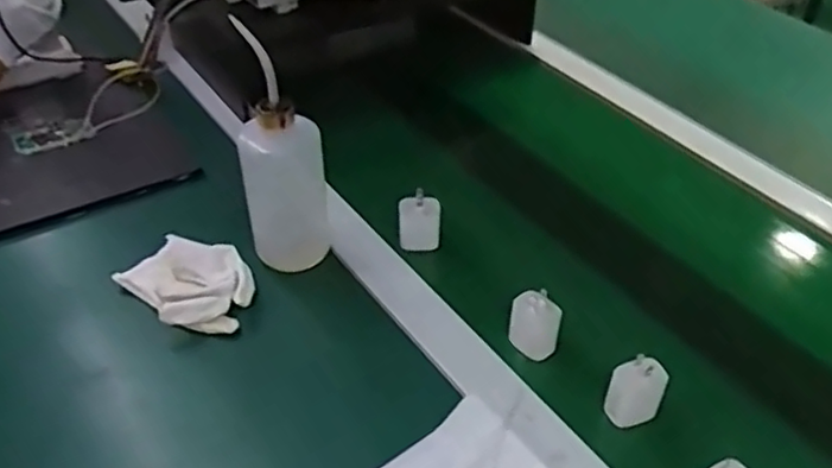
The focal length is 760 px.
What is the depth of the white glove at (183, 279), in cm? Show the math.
Edges: (112, 275), (252, 299)
Actual size ≈ 13.1 cm
Size in pixels = √((252 - 112)² + (299 - 275)²) = 142 px
Distance from the camera = focal length × actual size / size in pixels = 760 × 13.1 / 142 = 70.1 cm
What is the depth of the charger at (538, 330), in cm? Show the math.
Edges: (535, 290), (535, 361)
Actual size ≈ 6.3 cm
Size in pixels = 361 - 290 = 71 px
Distance from the camera = focal length × actual size / size in pixels = 760 × 6.3 / 71 = 67.4 cm
